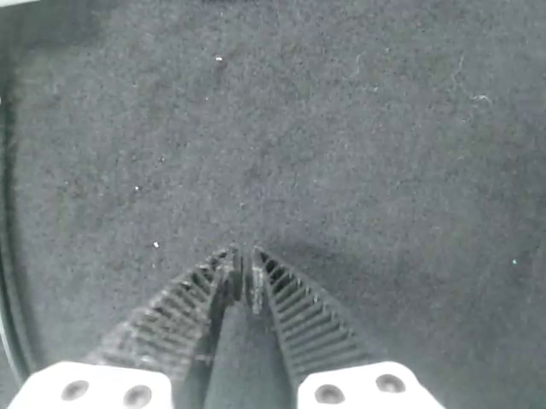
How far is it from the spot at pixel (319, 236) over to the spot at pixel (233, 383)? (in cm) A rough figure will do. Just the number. 6
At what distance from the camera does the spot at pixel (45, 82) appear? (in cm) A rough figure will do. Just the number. 14
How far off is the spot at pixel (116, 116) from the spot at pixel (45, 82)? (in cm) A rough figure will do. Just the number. 3
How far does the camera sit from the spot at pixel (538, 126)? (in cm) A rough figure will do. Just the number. 14
